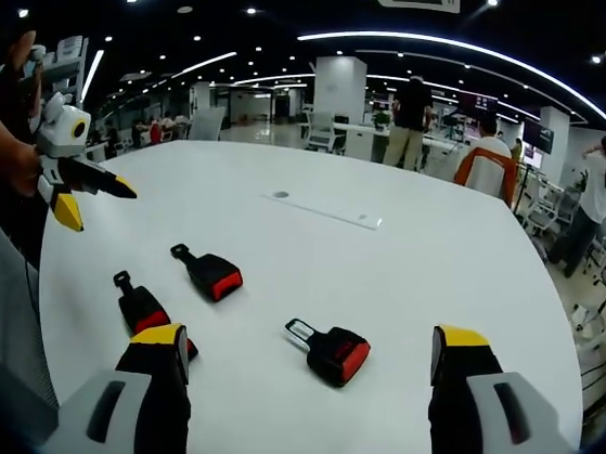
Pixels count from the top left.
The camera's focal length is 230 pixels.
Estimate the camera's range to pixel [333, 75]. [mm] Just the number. 4318
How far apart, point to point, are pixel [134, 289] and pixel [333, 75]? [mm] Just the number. 5452
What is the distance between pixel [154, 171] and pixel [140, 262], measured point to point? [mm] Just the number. 668
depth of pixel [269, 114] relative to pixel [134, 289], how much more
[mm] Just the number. 5820
